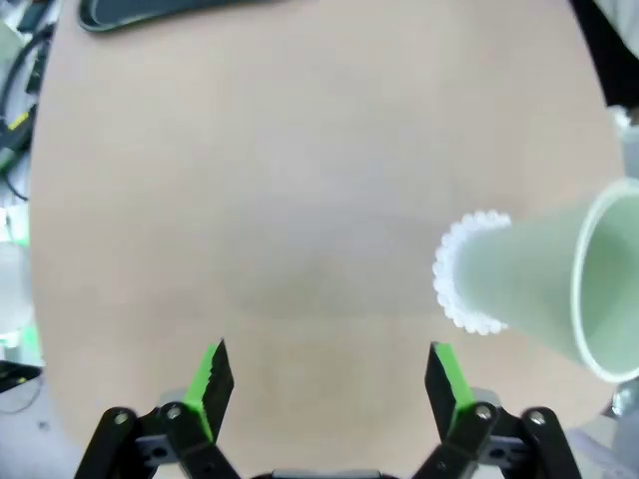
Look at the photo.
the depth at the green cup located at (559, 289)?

Around 12.7 centimetres.

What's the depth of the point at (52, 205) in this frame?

The point at (52, 205) sits about 26.7 centimetres away.

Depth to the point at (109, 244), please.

Roughly 26.8 centimetres from the viewpoint.

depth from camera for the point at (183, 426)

Roughly 8.4 centimetres.

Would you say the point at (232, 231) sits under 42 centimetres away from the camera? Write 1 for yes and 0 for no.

1

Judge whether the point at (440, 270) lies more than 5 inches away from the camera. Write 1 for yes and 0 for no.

1

